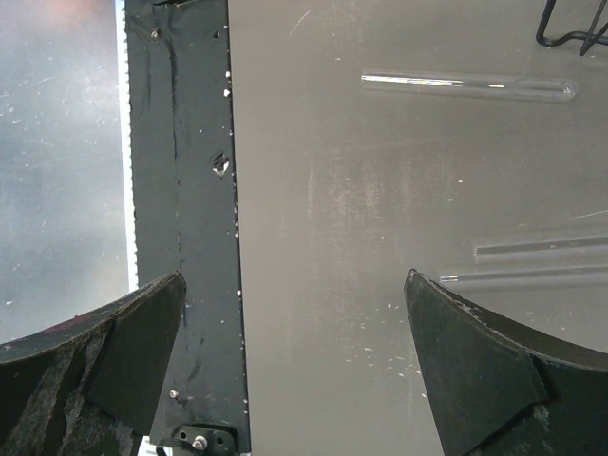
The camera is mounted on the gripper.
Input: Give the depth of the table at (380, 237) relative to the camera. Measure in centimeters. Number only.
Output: 30.2
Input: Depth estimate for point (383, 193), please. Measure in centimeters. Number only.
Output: 30.0
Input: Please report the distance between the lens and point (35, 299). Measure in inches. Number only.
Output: 16.7
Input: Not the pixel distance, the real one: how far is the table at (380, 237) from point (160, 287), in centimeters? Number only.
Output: 21.0
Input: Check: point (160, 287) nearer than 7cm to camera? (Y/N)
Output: N
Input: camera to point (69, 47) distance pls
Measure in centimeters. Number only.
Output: 39.9
